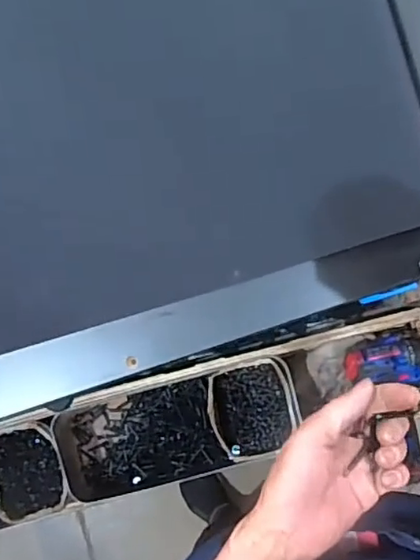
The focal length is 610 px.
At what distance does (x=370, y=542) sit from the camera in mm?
516

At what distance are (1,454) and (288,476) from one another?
19.73 inches

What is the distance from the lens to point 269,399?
0.786m

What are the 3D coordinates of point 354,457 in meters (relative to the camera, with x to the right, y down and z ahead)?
(0.110, 0.138, 0.446)

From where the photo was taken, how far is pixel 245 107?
28.58 inches

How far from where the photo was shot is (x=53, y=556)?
4.322 ft

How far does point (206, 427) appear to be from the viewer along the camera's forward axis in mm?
785

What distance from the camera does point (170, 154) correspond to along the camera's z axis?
2.352ft

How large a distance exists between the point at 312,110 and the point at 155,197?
8.07 inches

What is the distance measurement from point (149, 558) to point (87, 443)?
0.770 metres

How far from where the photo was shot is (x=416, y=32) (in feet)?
1.921

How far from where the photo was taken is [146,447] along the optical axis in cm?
81.0

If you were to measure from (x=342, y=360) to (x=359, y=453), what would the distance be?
0.385m

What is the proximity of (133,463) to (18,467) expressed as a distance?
0.496ft

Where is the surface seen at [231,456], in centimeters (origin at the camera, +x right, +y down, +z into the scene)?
(2.8, 23.2, 76.1)

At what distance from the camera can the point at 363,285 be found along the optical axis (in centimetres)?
50.9

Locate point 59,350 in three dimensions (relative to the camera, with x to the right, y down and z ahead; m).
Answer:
(-0.127, 0.064, 0.517)
